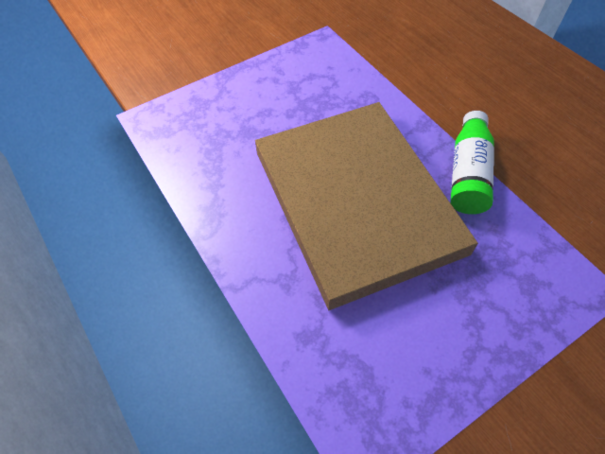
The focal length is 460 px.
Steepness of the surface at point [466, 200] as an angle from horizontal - 90 degrees
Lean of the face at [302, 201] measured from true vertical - 90 degrees
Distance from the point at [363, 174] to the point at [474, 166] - 12.5 cm
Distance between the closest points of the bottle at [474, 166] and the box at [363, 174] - 0.6 cm
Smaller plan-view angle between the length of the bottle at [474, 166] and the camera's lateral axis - 77 degrees
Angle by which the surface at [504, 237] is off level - 0 degrees
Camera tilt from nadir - 32 degrees
